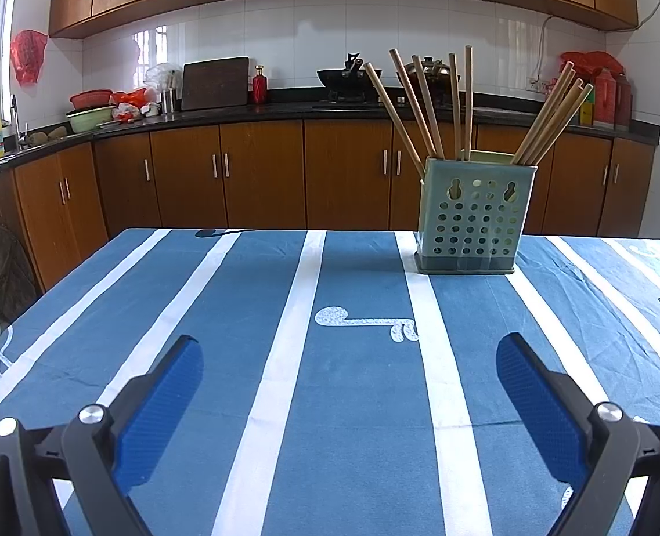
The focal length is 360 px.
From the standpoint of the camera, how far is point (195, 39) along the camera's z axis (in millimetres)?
1756

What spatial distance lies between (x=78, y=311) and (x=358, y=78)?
1.53m

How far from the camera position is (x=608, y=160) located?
4.492ft

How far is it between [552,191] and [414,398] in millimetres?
1667

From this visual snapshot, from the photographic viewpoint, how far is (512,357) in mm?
97

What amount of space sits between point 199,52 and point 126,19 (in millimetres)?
606

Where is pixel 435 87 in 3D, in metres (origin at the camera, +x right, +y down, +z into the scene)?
(0.506, -0.872, 1.514)

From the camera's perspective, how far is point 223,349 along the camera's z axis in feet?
1.02

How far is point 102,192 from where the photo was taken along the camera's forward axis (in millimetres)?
1638

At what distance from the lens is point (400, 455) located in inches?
8.37

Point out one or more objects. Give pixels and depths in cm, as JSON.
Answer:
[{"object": "pale green perforated utensil holder", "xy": [473, 221], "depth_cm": 39.6}, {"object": "dark kitchen counter", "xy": [236, 111], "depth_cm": 154.0}]

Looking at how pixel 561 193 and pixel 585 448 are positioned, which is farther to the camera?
pixel 561 193

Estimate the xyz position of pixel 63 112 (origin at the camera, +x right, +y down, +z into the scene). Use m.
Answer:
(-1.859, -1.010, 1.764)

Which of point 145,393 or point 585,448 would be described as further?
point 145,393

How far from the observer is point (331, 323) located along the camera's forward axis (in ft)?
1.15

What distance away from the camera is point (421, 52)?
172.6cm

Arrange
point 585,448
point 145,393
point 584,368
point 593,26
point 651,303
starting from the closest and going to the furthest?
point 585,448, point 145,393, point 584,368, point 651,303, point 593,26

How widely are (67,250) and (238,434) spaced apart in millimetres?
1714
